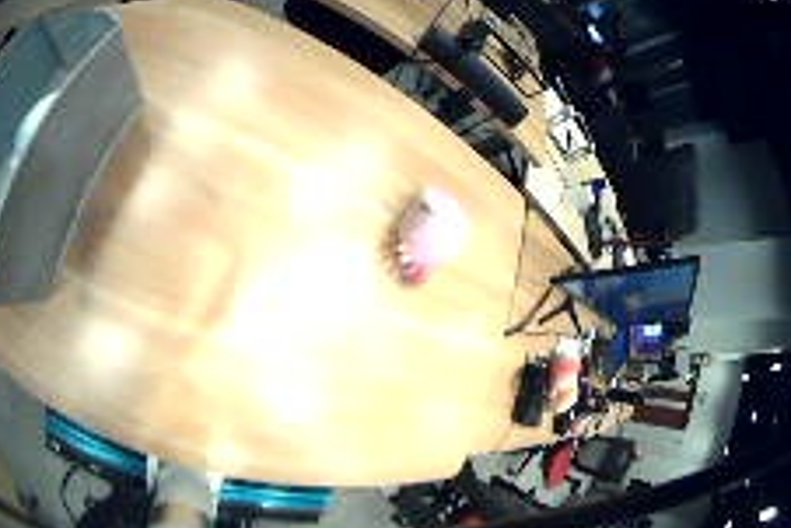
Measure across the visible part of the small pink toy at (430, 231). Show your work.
Actual size ≈ 12.7 cm
Endpoints: (400, 262), (457, 205)
Apparent size = √((457 − 400)² + (262 − 205)²) = 81 px
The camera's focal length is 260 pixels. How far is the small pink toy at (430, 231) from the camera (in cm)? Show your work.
Depth = focal length × actual size / apparent size = 260 × 12.7 / 81 = 40.8 cm
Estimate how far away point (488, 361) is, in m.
0.542
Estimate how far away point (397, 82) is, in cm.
138.1
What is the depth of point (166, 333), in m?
0.279
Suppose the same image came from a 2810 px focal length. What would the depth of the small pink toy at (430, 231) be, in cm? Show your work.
Depth = focal length × actual size / apparent size = 2810 × 12.7 / 81 = 440.6 cm
